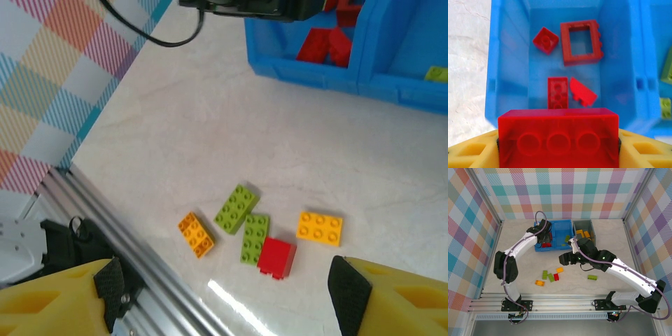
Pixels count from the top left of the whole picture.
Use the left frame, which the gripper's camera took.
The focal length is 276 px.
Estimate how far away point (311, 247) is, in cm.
33.0
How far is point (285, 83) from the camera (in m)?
0.416
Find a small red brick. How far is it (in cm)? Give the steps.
Pixel: (275, 258)
Edge pixels: (271, 275), (281, 240)
Apparent size = sqrt((281 - 271)^2 + (275 - 240)^2) = 36 px
Physical size ≈ 4.1 cm
Distance = focal length * physical size / apparent size = 276 * 4.1 / 36 = 31.4 cm
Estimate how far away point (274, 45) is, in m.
0.402
